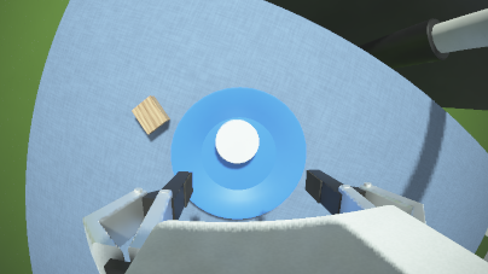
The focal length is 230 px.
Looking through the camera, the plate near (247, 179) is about 0.323 m away.
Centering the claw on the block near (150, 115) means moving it 0.122 m to the left and 0.045 m up.
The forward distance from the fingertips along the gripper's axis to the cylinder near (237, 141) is 0.139 m.
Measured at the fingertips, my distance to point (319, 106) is 0.212 m.
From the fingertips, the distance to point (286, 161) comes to 0.172 m.
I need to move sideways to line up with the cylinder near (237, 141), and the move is 0.004 m to the left.
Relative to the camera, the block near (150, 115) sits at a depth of 0.295 m.
